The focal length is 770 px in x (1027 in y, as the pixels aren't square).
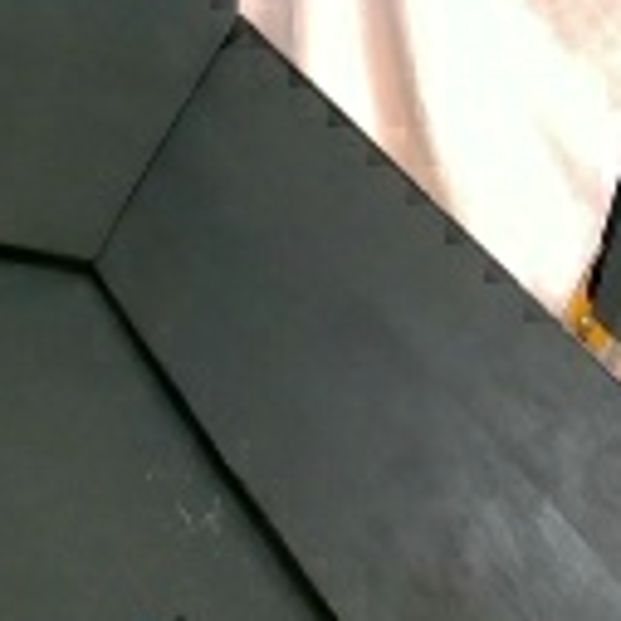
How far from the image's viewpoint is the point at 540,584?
1.293ft

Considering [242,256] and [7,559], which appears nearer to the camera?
[7,559]

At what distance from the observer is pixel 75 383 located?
0.435m

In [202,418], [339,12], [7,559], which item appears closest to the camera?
[7,559]

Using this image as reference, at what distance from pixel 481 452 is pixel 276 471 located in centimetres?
11.6

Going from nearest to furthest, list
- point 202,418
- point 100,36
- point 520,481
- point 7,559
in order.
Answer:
point 7,559 → point 520,481 → point 202,418 → point 100,36

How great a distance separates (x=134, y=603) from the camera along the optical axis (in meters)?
0.340

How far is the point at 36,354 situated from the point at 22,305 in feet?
0.120

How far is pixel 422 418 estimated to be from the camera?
1.468ft

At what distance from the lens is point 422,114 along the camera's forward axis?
0.651 m

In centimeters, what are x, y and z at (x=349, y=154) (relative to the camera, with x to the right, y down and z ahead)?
(2.9, -8.6, 55.8)

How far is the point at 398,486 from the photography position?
0.427 meters

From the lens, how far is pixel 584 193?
580 mm

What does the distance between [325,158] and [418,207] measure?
76mm

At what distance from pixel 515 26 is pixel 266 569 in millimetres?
408

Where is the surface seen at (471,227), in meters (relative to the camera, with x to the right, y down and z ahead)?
(0.131, -0.050, 0.608)

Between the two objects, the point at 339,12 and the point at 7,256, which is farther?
the point at 339,12

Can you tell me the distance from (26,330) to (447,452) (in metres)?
0.240

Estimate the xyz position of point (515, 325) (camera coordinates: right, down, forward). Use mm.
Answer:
(130, 7, 475)

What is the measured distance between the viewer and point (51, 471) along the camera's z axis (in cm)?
37.2

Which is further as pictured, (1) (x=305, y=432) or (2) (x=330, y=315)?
(2) (x=330, y=315)

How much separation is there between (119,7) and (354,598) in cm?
34.8

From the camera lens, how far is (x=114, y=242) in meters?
0.535
